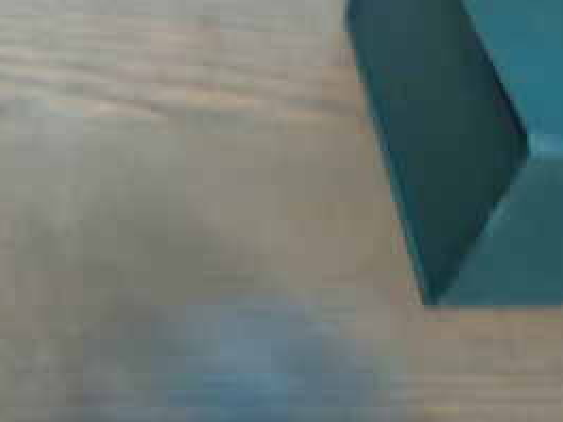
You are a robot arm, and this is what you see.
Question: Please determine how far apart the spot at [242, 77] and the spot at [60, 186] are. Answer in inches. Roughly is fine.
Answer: It comes to 4 in.

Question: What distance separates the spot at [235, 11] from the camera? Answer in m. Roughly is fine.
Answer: The camera is 0.36 m from the spot at [235, 11].

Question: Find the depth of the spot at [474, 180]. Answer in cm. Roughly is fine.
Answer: About 22 cm from the camera.

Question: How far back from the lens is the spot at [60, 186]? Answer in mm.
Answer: Maybe 264 mm.

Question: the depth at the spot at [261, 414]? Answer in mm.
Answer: Looks like 219 mm.

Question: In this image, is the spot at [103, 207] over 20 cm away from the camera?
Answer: yes

